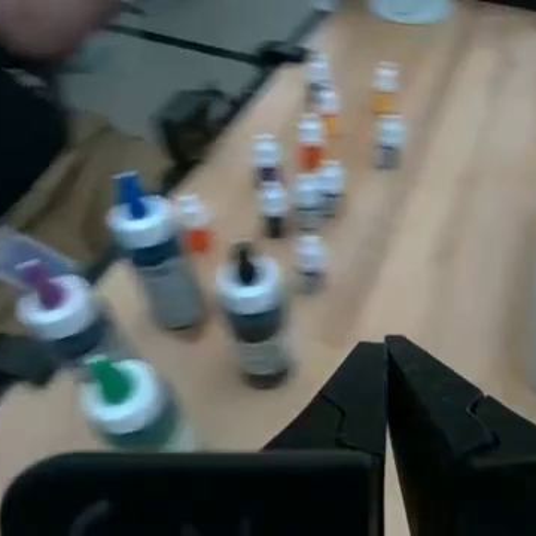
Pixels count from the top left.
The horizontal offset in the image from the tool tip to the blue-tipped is 115 millimetres left.
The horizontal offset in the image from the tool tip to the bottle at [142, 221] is 114 millimetres left.
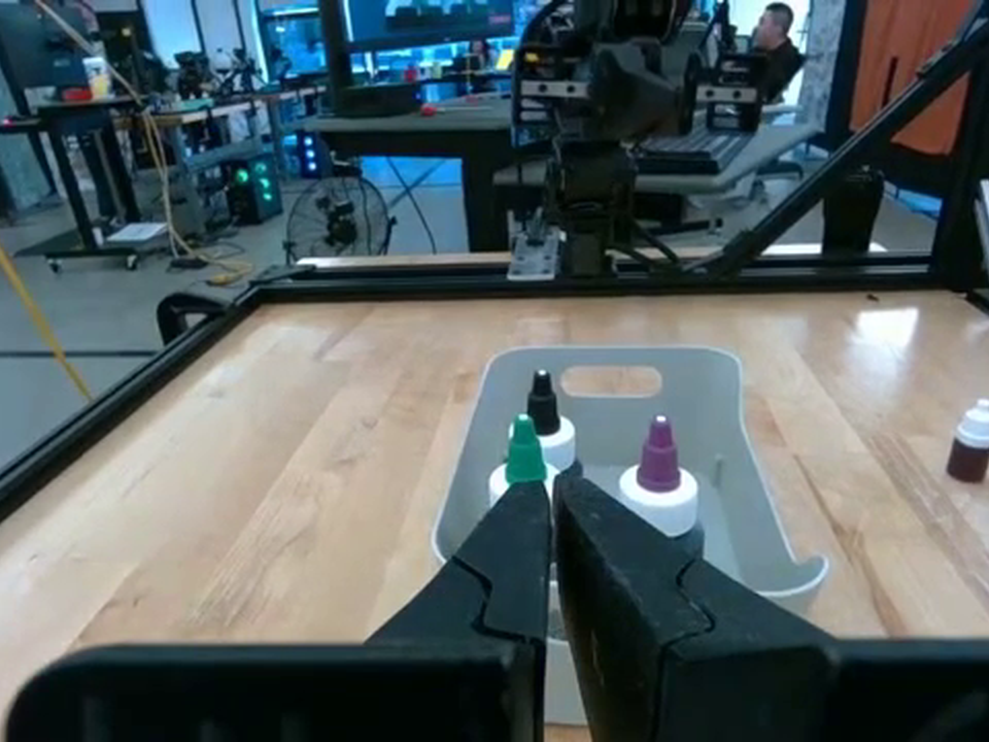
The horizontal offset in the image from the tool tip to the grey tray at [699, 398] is 113 millimetres right.
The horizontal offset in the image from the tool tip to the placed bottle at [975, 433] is 273 millimetres right.
